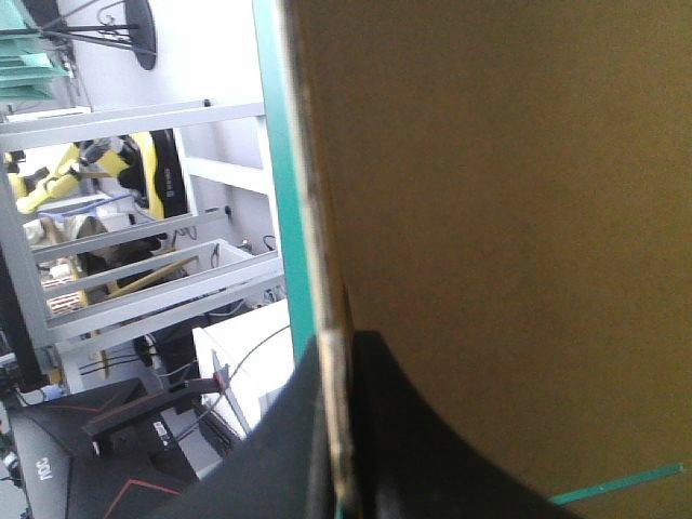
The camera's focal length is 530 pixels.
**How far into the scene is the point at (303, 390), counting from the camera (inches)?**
4 inches

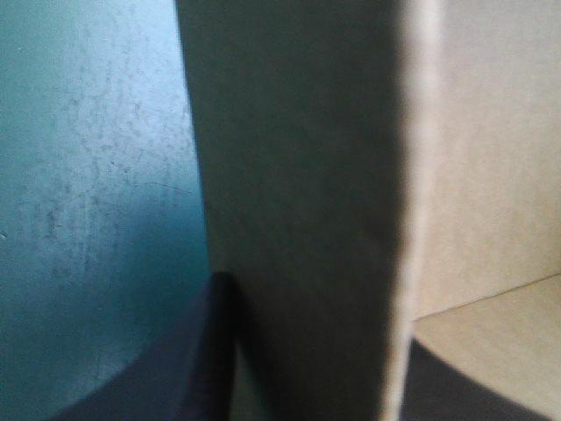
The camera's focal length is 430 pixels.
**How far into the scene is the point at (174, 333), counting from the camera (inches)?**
3 inches

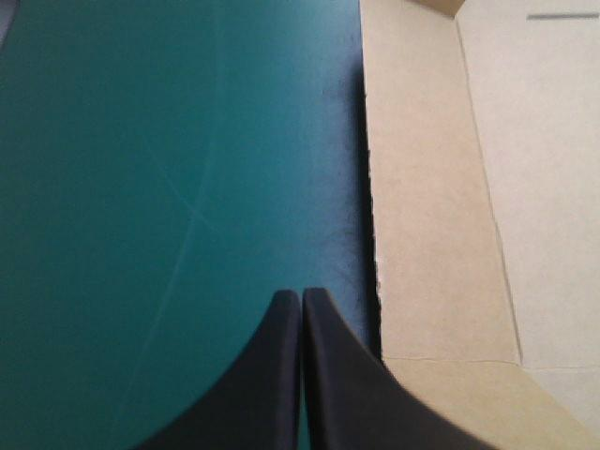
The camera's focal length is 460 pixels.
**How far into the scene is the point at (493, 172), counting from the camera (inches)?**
13 inches

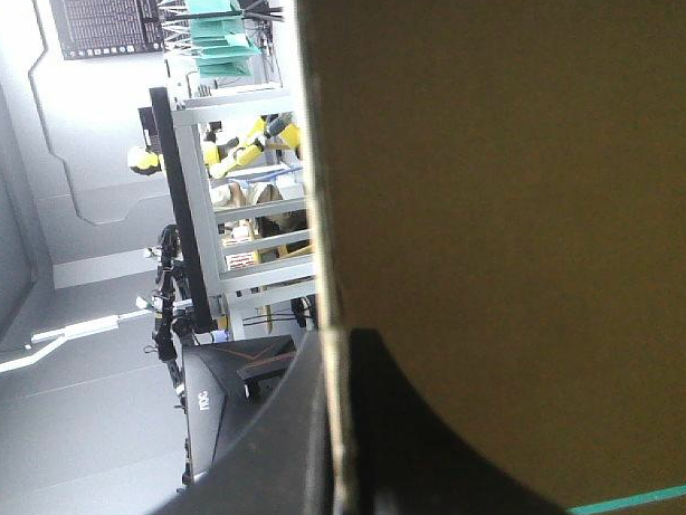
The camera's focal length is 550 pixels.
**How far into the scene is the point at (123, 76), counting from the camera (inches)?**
160 inches

